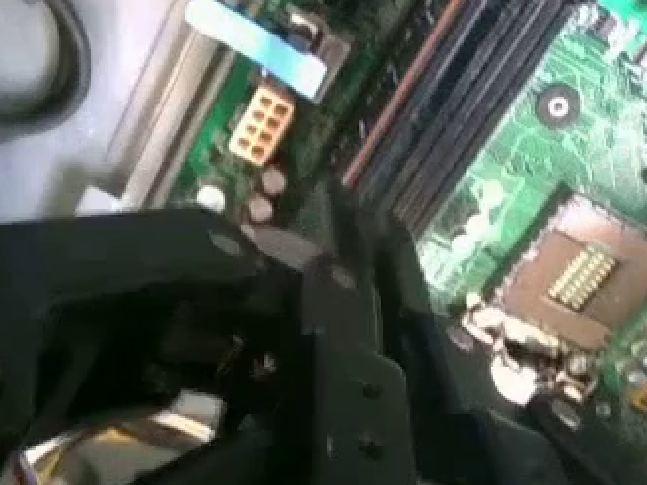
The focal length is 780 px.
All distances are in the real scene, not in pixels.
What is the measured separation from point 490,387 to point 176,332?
4.6 cm

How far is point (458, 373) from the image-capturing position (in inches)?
4.40

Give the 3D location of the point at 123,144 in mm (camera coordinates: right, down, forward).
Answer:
(-58, -28, 228)

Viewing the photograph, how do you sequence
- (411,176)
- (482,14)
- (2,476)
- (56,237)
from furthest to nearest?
(411,176) > (482,14) > (56,237) > (2,476)

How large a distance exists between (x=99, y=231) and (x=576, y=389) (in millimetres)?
188

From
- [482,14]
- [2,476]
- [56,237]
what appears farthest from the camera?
[482,14]

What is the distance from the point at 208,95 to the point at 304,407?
0.474ft

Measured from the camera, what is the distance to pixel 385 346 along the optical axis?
122 mm

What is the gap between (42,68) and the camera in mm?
219

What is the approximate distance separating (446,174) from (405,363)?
0.102 meters

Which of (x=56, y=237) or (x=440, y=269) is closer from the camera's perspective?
(x=56, y=237)

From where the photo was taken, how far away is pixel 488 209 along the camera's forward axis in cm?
22.1

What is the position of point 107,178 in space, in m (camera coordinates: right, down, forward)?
(-0.064, -0.019, 0.233)

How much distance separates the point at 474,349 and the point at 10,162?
0.165 metres

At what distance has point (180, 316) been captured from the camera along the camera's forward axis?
4.04 inches

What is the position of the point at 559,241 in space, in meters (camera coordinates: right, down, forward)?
(0.068, 0.000, 0.223)

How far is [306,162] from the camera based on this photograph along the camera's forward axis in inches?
8.18

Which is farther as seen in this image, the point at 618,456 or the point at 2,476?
the point at 618,456

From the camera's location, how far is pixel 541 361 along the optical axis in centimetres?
24.2

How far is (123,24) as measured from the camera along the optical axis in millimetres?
213

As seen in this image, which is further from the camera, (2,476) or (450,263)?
(450,263)

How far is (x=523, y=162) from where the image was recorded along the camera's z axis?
0.214 m

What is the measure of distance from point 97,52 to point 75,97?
0.046 feet
